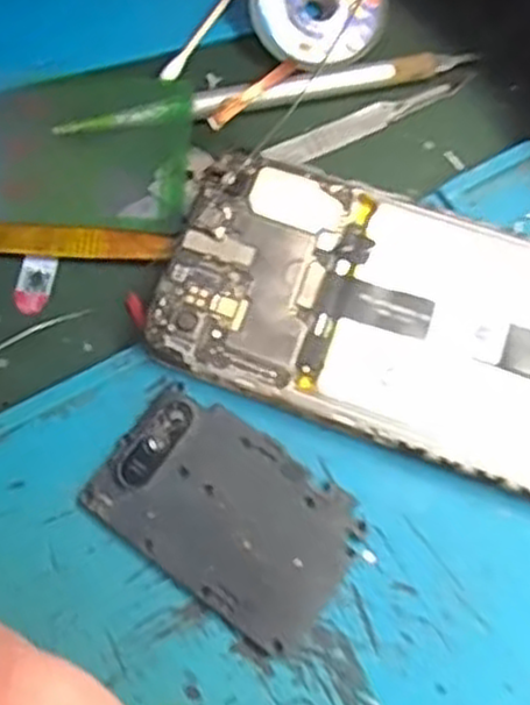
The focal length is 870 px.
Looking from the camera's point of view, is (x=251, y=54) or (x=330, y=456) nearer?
(x=330, y=456)

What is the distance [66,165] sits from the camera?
0.273 meters

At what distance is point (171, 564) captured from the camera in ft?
0.777

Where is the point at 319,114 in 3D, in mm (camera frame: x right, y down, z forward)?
(18, -79, 283)

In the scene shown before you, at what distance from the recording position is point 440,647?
23.8cm

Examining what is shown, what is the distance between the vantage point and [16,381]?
25.3 centimetres

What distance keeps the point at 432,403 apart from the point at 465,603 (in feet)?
0.168

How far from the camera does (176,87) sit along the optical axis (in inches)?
11.08

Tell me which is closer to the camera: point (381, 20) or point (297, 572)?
point (297, 572)

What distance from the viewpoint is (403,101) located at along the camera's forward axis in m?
0.289

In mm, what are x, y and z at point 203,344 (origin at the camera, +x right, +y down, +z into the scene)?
(-18, -2, 250)

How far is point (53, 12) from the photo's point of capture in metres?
0.291

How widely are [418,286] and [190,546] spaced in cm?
9.7

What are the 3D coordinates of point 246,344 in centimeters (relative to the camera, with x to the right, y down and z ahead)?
(-0.6, -0.3, 25.1)

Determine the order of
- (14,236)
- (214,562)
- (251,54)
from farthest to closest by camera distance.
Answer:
(251,54), (14,236), (214,562)

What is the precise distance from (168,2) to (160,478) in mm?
166

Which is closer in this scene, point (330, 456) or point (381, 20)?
point (330, 456)

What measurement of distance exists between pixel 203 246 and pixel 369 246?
1.95 inches

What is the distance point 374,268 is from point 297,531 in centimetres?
7.7

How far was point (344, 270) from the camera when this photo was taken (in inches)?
10.15

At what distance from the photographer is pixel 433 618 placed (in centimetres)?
24.1

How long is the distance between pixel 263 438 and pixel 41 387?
6.5 centimetres

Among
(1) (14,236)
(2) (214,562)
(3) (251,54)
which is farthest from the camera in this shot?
(3) (251,54)
